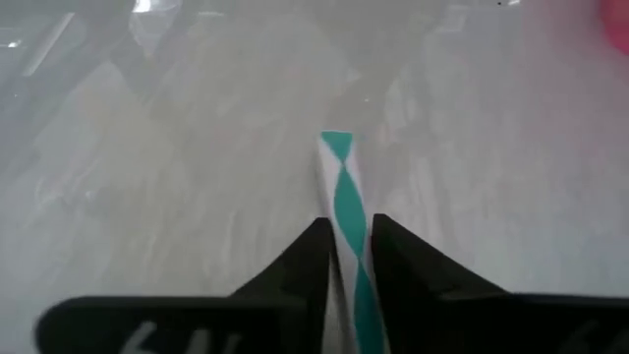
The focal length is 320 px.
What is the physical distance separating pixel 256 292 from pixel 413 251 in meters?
0.041

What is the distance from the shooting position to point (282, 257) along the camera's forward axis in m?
0.075

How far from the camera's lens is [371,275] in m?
0.098

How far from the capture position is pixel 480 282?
2.47 inches

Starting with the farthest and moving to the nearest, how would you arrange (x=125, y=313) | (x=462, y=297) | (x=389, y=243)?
1. (x=389, y=243)
2. (x=462, y=297)
3. (x=125, y=313)

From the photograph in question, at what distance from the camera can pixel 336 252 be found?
10.2 centimetres

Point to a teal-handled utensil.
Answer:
(344,212)

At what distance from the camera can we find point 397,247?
8.2 cm

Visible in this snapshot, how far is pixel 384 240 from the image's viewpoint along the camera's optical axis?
0.298 feet

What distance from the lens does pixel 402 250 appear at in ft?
0.262

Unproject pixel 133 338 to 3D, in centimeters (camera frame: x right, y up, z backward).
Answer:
(-2.1, -1.8, -3.6)

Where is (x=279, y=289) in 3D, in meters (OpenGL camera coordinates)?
(-0.007, -0.021, -0.060)

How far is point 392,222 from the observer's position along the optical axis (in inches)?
3.97

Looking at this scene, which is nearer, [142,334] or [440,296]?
[142,334]

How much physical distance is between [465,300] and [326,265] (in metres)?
0.039

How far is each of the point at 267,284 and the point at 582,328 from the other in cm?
4.8

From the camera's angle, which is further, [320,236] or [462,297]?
[320,236]
